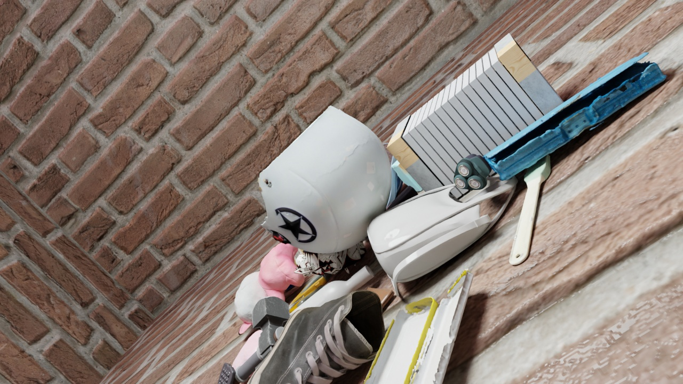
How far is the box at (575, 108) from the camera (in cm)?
66.1
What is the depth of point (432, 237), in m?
0.634
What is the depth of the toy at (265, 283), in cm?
109.1
